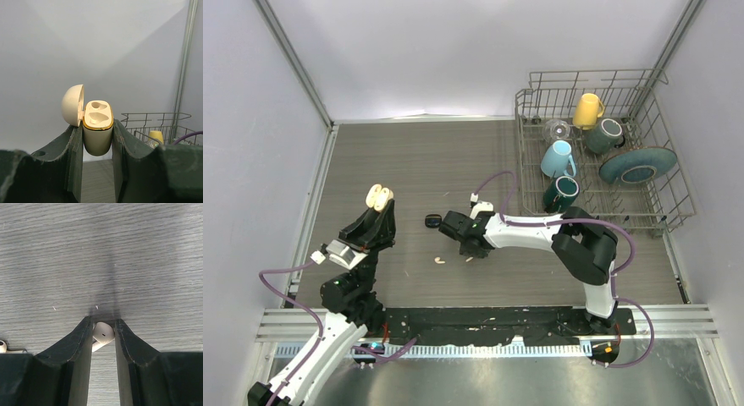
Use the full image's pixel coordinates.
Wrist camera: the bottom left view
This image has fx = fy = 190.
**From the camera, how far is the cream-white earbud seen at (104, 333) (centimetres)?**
The cream-white earbud seen at (104, 333) appears at a camera distance of 15 centimetres.

